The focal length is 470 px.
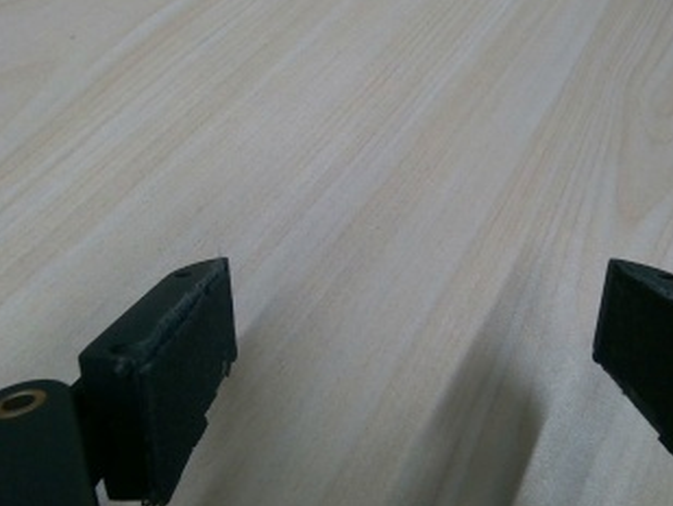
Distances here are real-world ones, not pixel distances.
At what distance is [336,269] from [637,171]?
0.103 meters

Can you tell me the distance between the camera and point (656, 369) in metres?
0.074

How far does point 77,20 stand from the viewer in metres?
0.153

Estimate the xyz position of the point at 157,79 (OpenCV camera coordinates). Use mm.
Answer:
(-53, -51, 145)

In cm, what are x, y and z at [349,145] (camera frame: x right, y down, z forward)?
(0.4, -3.2, 13.9)

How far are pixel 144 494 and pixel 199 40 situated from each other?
0.440 feet

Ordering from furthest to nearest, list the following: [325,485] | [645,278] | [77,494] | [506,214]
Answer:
1. [506,214]
2. [325,485]
3. [645,278]
4. [77,494]

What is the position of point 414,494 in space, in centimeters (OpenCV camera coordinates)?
(1.7, 5.1, 9.8)

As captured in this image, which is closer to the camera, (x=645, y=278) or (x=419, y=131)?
(x=645, y=278)

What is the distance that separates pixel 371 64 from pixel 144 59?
0.070 meters

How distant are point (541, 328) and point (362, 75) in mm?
95

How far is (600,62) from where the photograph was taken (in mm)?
165

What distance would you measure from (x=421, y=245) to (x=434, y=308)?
18 mm

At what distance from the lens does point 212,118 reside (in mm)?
140

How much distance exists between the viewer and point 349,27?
0.162 meters

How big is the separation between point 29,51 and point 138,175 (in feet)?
0.185

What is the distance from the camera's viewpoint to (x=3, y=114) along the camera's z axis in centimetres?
13.5

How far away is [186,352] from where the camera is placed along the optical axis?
0.240 feet

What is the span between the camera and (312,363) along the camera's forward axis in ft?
0.360

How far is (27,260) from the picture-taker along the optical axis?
0.382 ft

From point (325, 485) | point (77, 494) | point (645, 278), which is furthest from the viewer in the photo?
point (325, 485)

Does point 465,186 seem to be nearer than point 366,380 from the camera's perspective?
No

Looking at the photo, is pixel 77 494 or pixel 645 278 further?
pixel 645 278
